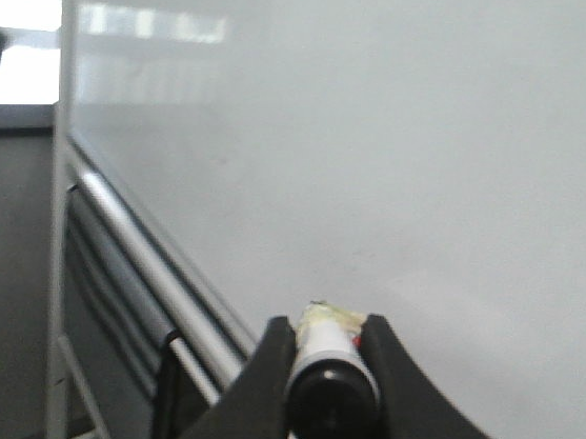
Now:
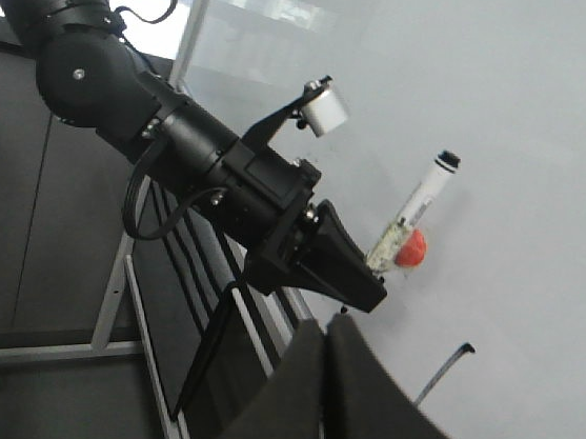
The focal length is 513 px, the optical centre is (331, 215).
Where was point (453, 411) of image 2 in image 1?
hidden
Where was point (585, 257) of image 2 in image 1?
[558, 169]
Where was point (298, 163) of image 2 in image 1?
moved
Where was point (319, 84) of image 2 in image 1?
moved
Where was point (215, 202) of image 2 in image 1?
moved
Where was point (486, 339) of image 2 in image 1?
[466, 310]
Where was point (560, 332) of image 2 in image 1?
[553, 273]
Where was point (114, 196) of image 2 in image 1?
[27, 275]
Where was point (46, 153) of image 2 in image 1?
out of view
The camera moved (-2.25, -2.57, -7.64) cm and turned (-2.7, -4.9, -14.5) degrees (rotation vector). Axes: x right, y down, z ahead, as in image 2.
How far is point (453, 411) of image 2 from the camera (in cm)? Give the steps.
Match in image 1: hidden, so can't triangulate
Depth by eye ≈ 35.7 cm
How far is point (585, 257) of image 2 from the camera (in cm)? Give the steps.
Match in image 1: (558, 169)
Lens distortion: small
Corrected for the turn = (558, 169) rotated by (2.7, 4.9, 14.5) degrees = (621, 209)
Shift in y = 209 − 257 = -48 px
Pixels from centre = 209 − 215 = -6 px
Depth = (focal length × move down − pixels from centre × move ahead) / shift = (513 × (-2.57) − (-6) × (-7.64)) / (-48) = (-1318.41 − 45.84) / (-48) = -1364.25 / (-48) = 28.4 cm
